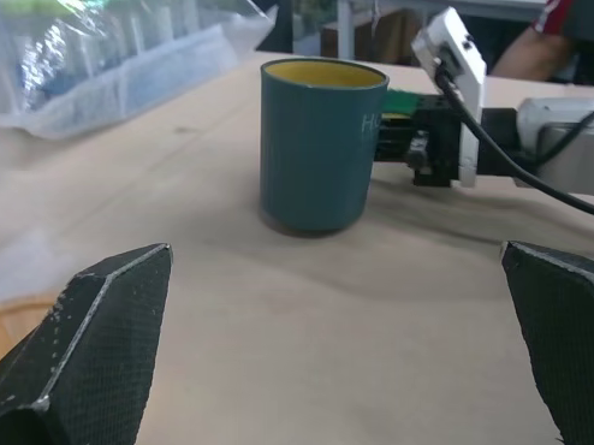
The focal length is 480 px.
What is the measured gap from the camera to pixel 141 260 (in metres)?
0.09

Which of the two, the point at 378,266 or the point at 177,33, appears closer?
the point at 378,266

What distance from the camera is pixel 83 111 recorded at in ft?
1.40

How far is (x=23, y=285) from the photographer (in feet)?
0.91

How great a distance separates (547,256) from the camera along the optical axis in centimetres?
8.5

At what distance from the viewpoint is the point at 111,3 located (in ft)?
1.47

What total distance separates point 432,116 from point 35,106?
0.33m

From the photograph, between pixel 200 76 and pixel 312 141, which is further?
pixel 200 76

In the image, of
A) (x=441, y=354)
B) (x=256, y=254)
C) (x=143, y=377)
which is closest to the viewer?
(x=143, y=377)

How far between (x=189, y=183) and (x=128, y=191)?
48 mm

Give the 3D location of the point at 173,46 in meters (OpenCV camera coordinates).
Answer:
(-0.137, -0.197, 0.530)

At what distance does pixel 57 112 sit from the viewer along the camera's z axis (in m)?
0.41

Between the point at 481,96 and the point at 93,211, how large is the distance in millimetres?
277

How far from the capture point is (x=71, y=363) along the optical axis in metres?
0.06

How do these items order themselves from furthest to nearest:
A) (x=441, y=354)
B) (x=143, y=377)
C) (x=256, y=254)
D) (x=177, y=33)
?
(x=177, y=33) > (x=256, y=254) > (x=441, y=354) > (x=143, y=377)

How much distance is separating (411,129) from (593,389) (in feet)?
0.91

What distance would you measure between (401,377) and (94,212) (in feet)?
0.81

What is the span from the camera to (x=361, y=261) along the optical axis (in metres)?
0.29

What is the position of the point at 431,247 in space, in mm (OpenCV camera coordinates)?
(86, 16, 305)

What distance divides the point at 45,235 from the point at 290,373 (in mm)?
206

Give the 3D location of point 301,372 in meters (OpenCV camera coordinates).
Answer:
(0.002, 0.071, 0.224)

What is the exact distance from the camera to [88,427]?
63 mm

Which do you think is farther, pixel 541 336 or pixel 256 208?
pixel 256 208
